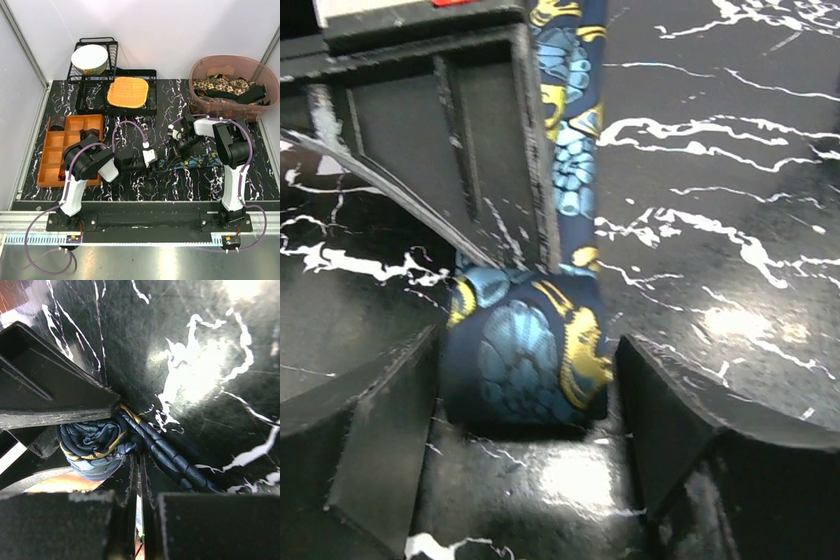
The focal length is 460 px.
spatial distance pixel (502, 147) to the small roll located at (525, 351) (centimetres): 6
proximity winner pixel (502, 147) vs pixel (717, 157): pixel (502, 147)
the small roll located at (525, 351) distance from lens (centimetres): 12
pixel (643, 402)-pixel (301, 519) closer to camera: pixel (301, 519)
